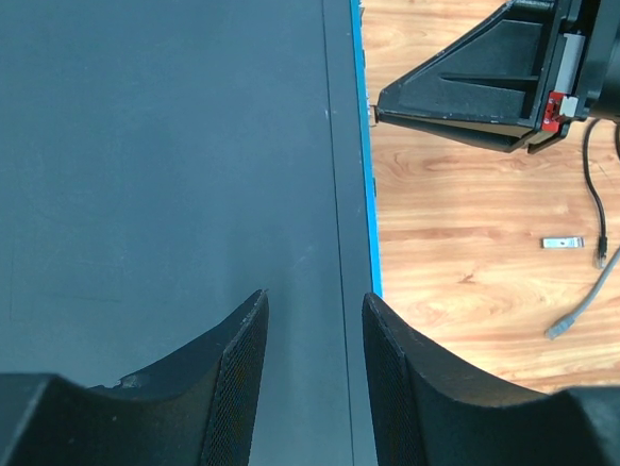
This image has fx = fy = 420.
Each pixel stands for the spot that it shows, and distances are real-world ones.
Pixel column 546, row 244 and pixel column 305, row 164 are 0.481 metres apart.
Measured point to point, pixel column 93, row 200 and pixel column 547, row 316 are 0.565 metres apart.
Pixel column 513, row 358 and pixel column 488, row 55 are 0.445 metres apart.
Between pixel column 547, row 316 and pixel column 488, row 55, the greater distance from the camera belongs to pixel column 547, row 316.
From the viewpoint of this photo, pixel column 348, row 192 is 0.212 metres away.
